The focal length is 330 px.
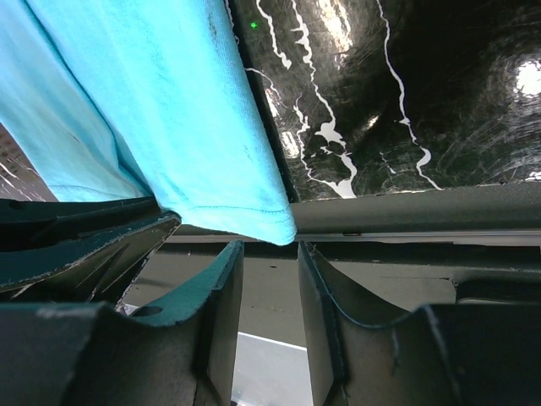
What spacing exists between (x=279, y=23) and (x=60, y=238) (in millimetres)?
166

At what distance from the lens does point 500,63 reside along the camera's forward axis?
3.53 inches

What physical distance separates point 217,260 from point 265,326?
0.203m

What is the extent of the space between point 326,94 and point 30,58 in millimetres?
169

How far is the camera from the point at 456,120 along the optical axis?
10.6cm

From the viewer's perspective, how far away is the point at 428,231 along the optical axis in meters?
0.166

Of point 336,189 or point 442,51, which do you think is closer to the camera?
point 442,51

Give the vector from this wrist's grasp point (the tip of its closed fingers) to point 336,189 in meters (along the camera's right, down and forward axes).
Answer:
(0.030, -0.027, 0.001)

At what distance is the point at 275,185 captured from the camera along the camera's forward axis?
0.159m

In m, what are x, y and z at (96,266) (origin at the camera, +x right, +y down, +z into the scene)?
(-0.098, 0.033, 0.182)

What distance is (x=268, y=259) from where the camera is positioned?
22.0 cm

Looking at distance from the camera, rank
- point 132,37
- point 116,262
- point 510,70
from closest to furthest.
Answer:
1. point 510,70
2. point 132,37
3. point 116,262

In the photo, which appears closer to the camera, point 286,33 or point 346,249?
point 286,33

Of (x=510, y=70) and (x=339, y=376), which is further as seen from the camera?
(x=510, y=70)

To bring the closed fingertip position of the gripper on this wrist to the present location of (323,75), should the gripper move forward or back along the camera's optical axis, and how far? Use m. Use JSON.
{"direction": "back", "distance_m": 0.034}

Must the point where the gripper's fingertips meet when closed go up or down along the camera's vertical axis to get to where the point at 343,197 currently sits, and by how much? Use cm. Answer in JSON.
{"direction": "up", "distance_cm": 2.4}

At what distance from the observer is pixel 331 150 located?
0.445 feet

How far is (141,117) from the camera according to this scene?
0.169 meters

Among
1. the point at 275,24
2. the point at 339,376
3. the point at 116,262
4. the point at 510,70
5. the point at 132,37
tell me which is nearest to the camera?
the point at 339,376

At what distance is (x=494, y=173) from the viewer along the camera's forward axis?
11.2 centimetres

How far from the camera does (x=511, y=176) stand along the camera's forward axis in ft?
0.360

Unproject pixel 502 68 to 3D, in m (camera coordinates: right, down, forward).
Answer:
(0.063, -0.038, 0.091)

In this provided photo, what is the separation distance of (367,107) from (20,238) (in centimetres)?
18.4

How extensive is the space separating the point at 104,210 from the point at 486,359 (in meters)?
0.206

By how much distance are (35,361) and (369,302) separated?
0.223ft

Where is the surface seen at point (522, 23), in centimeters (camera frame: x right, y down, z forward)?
(6.2, -4.6, 8.2)

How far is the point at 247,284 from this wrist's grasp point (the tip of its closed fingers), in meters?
0.119
